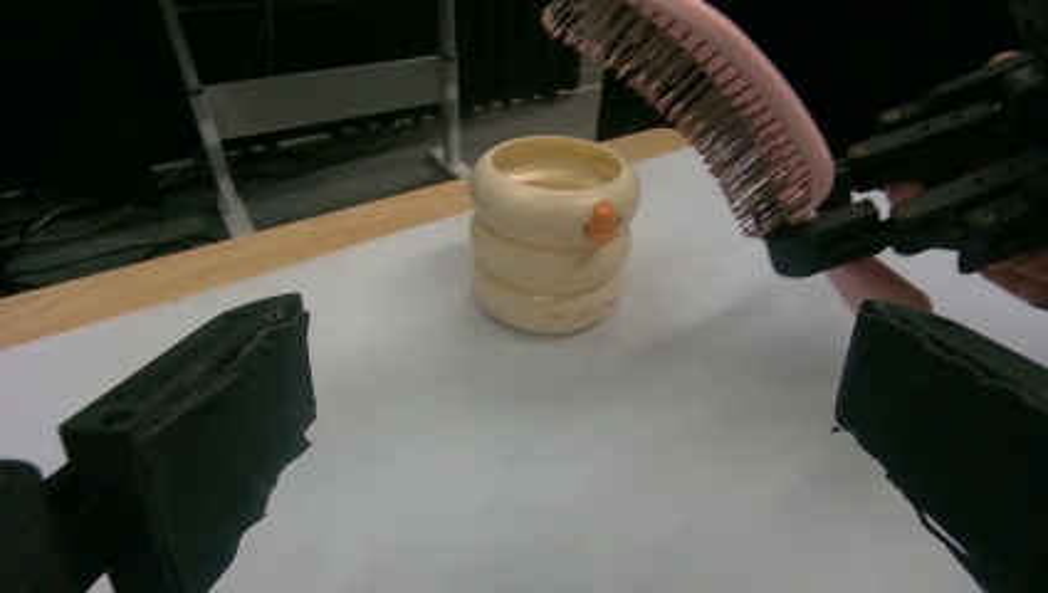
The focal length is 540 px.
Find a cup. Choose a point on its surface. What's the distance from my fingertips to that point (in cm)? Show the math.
Where the fingertips would meet: pixel (569, 332), depth ≈ 11.4 cm
Cup: pixel (557, 235), depth ≈ 29.5 cm
Forward = object depth − fingertip depth = 29.5 − 11.4 = 18.1 cm
Right of the fingertips ≈ 0.9 cm
Down from the fingertips ≈ -4.1 cm
Total distance = √(forward² + right² + down²) = √(18.1² + 0.9² + (-4.1)²) = 18.6 cm
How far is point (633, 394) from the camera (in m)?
0.31
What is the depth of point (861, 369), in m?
0.09
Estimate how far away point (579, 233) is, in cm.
29.3
